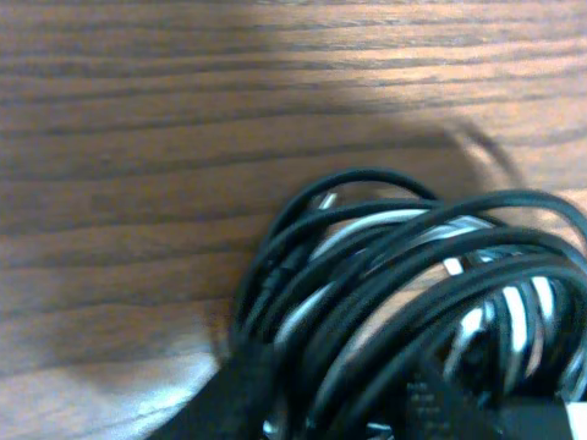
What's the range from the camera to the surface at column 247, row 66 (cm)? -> 11.7 centimetres.
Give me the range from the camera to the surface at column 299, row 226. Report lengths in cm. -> 11.4 centimetres.
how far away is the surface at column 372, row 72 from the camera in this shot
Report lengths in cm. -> 12.6 centimetres.
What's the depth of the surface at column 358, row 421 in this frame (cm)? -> 8.0 centimetres.
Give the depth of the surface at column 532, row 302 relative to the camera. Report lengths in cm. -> 11.3 centimetres.
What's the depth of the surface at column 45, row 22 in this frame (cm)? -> 10.6 centimetres.
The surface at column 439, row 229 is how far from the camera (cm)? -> 10.4 centimetres.
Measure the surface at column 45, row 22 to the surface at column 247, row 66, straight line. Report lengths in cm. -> 5.1 centimetres.
